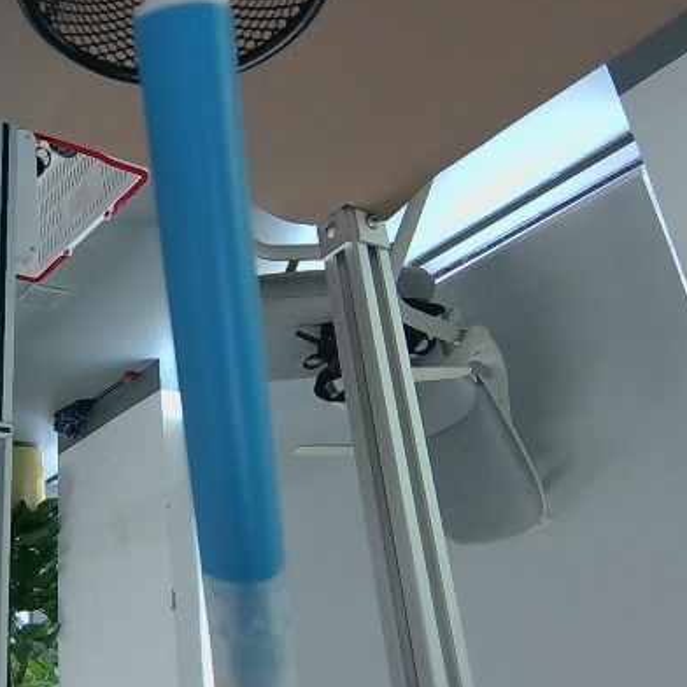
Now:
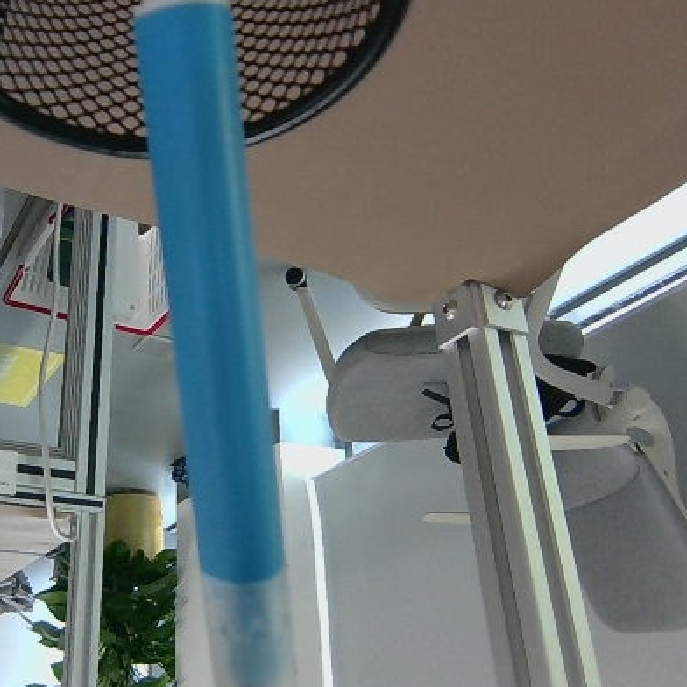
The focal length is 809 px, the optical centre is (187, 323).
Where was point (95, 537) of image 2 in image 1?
[4, 460]
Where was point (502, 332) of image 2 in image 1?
[371, 247]
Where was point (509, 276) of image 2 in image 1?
[377, 201]
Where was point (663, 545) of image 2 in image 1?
[498, 465]
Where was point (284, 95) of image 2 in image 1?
[243, 46]
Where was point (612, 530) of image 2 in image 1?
[456, 454]
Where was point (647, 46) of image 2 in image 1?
[480, 20]
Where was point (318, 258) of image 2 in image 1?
hidden
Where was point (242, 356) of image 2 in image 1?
moved
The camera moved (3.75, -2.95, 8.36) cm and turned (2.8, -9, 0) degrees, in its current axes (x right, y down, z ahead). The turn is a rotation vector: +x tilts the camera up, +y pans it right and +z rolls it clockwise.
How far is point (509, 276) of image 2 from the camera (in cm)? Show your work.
Match in image 1: (377, 201)
Lens distortion: small
Corrected for the turn = (377, 201) rotated by (-2.8, 9, 0) degrees = (516, 236)
Shift in y = 236 - 276 = -40 px
Pixels from centre = 236 - 323 = -87 px
Depth = (focal length * move down - pixels from centre * move ahead) / shift = (809 * (-2.95) - (-87) * 8.36) / (-40) = (-2386.55 - (-727.32)) / (-40) = -1659.23 / (-40) = 41.5 cm
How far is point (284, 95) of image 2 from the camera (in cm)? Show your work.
Match in image 1: (243, 46)
Lens distortion: small
Corrected for the turn = (243, 46) rotated by (-2.8, 9, 0) degrees = (371, 84)
Shift in x = 371 - 284 = 87 px
Pixels from centre = 371 - 187 = 184 px
Depth = (focal length * move right - pixels from centre * move ahead) / shift = (809 * 3.75 - 184 * 8.36) / 87 = (3033.75 - 1538.24) / 87 = 1495.51 / 87 = 17.2 cm
